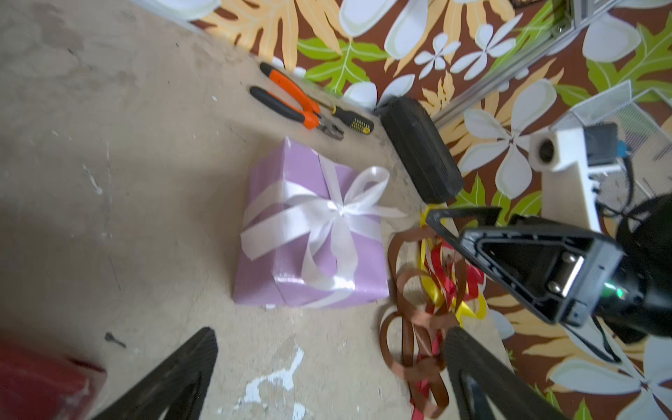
Best lateral move for the gripper to clear the brown ribbon near (418, 322): left.
To place the white ribbon near (316, 216) at the brown ribbon near (418, 322), the robot would have to move it horizontally to the right in the image.
The displacement taking the white ribbon near (316, 216) to the lilac box near (269, 283), expressed in the camera's left/right, up/down and forward/back, is 1.2 inches to the left, 1.7 inches down and 1.2 inches back.
the brown ribbon near (418, 322) is the destination; in depth from the camera, the lilac box near (269, 283) goes farther
The way the white ribbon near (316, 216) must go, vertically in the frame, to land at the brown ribbon near (418, 322) is down.
